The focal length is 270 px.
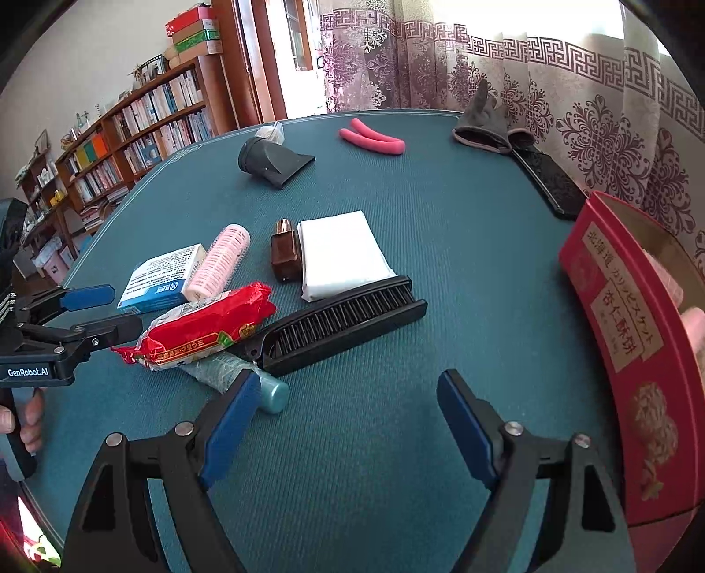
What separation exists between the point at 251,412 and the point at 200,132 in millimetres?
1588

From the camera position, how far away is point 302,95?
265.4 centimetres

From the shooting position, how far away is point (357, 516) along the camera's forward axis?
9.3cm

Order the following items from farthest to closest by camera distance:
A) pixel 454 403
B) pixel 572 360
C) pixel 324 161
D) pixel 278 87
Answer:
pixel 278 87, pixel 324 161, pixel 572 360, pixel 454 403

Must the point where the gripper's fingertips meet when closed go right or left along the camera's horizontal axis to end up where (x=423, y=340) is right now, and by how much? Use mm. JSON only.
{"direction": "right", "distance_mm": 41}

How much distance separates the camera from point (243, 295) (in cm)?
14.0

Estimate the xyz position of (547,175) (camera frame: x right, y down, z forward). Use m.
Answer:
(0.252, -0.158, 0.243)

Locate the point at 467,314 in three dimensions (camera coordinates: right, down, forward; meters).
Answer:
(0.073, 0.008, 0.153)

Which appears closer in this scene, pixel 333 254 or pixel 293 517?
pixel 293 517

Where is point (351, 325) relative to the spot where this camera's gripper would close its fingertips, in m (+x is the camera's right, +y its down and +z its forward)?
(0.001, -0.023, 0.014)

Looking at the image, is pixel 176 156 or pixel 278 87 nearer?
pixel 176 156

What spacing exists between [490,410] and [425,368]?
0.058 metres

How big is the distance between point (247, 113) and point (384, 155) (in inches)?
54.50

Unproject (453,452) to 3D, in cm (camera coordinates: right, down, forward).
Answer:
(5.0, 7.2, 10.6)

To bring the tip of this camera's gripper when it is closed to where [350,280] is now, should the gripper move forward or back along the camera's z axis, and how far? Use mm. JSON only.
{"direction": "forward", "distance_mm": 31}

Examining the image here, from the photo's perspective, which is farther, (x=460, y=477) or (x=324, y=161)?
(x=324, y=161)

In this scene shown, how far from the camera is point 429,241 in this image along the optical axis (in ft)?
0.645

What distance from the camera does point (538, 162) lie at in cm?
26.5

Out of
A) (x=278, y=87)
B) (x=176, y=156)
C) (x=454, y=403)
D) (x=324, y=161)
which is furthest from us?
(x=278, y=87)

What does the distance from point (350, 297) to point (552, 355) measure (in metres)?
0.129

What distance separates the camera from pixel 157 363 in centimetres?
12.8

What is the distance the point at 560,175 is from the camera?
0.798 ft

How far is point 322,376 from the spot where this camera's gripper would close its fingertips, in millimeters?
19

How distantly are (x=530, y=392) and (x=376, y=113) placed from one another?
1.749ft

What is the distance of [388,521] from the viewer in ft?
0.295

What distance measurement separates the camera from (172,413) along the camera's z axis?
0.133m

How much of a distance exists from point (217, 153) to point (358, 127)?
278mm
